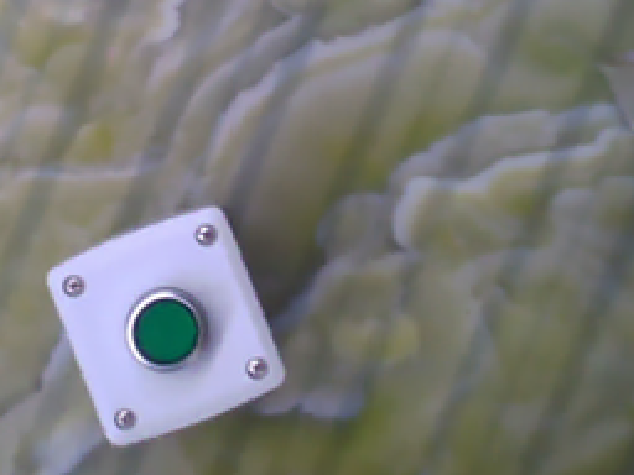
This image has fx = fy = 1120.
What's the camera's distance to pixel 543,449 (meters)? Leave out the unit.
0.496

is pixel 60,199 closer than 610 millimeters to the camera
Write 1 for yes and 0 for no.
1

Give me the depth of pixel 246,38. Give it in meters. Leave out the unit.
0.474

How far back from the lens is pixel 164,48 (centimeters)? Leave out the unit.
47.0

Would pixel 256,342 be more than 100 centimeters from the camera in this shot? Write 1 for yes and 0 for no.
0

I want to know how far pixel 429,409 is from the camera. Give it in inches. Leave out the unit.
19.3

